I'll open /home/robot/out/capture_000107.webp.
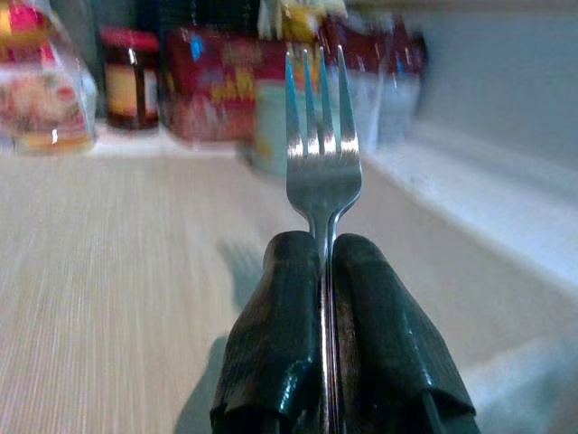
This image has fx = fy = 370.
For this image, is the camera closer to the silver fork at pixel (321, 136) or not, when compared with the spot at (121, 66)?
yes
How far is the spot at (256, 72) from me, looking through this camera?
41.7 centimeters
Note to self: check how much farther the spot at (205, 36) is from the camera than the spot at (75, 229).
15.7 centimeters
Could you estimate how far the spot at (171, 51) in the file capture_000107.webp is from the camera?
39.7 centimeters
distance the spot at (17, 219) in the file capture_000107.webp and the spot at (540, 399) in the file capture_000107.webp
31.1 centimeters
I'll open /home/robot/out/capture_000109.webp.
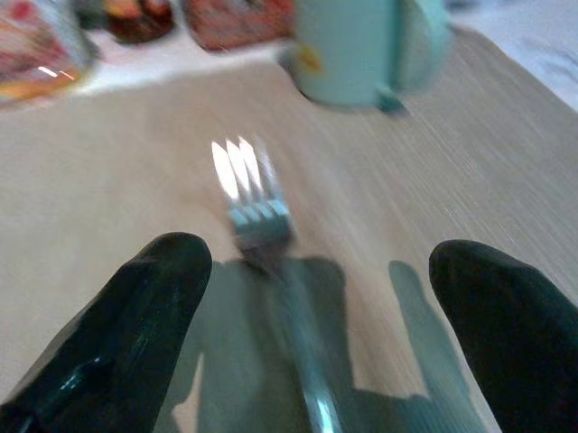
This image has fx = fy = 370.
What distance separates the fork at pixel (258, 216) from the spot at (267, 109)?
9.6 centimeters
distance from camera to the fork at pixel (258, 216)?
17.9 centimeters
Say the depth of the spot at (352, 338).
13.6 centimeters
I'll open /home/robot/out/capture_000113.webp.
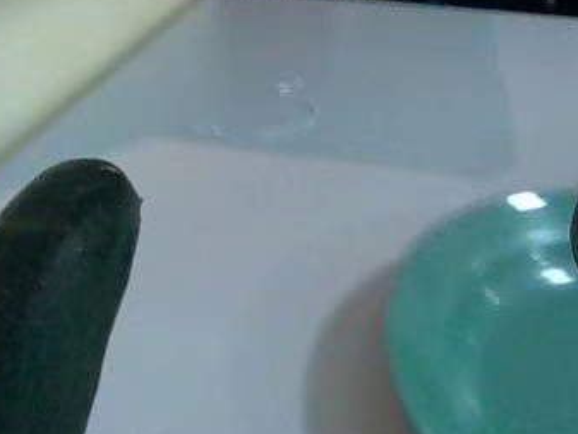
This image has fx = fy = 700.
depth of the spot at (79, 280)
8.0 centimeters
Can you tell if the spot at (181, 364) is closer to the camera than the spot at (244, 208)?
yes
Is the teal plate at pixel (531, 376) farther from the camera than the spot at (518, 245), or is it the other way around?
the spot at (518, 245)
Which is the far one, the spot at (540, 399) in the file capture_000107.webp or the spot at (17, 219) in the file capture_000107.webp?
the spot at (17, 219) in the file capture_000107.webp
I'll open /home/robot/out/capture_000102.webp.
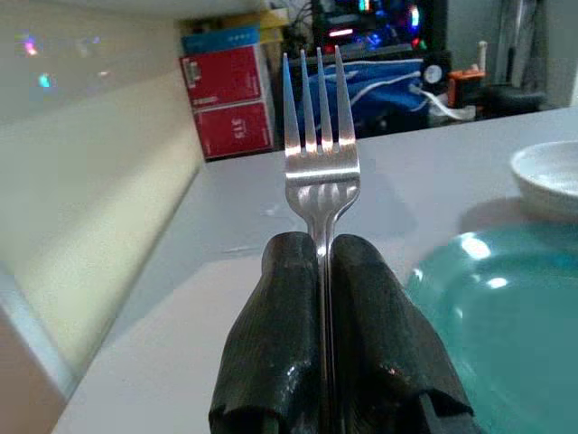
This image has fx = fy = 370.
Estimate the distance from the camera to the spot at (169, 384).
26.2 centimeters
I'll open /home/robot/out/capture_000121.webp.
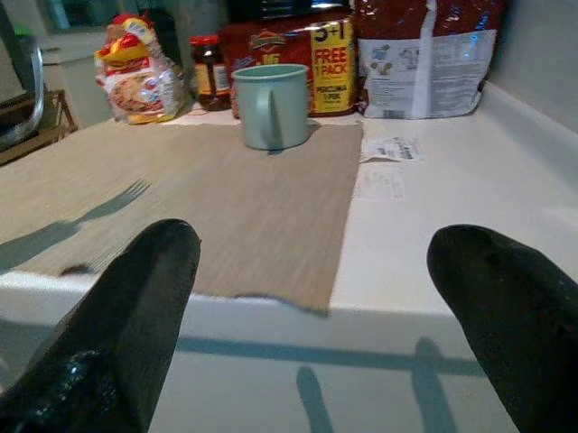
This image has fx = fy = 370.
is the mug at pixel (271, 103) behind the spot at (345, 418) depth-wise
yes
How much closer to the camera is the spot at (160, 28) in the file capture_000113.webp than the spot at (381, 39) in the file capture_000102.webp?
45.3 centimeters
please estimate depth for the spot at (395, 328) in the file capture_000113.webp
27.2 centimeters
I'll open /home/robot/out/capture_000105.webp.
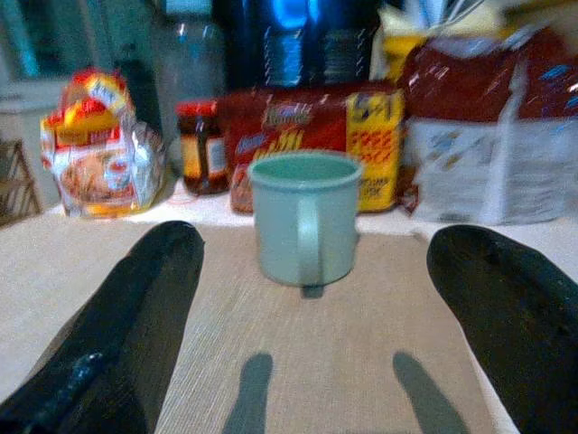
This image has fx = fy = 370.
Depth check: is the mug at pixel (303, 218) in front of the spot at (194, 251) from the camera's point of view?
no
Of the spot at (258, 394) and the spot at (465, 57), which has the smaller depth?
the spot at (258, 394)
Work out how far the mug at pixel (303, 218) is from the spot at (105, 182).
24.8 centimeters
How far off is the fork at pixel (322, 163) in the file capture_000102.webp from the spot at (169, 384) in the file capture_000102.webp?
21.7 centimeters
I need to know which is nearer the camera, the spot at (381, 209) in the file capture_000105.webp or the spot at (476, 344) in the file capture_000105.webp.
the spot at (476, 344) in the file capture_000105.webp
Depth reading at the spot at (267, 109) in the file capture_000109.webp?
24.3 centimeters
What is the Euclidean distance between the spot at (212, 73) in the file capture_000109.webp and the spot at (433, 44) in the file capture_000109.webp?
16.7 centimeters
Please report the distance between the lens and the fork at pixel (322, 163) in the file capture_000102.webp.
12.8 centimeters
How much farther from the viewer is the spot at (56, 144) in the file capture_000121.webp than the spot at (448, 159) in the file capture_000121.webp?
12.4 centimeters
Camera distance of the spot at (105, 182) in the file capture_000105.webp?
38.1 centimeters
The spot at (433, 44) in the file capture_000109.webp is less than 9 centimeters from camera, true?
no
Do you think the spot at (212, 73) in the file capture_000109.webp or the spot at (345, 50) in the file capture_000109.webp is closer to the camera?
the spot at (345, 50) in the file capture_000109.webp
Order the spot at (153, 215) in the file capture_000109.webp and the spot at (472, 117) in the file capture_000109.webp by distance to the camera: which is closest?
the spot at (153, 215) in the file capture_000109.webp
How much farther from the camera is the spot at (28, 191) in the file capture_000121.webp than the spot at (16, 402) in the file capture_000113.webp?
29.2 centimeters
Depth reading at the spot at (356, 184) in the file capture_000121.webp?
32.4 centimeters
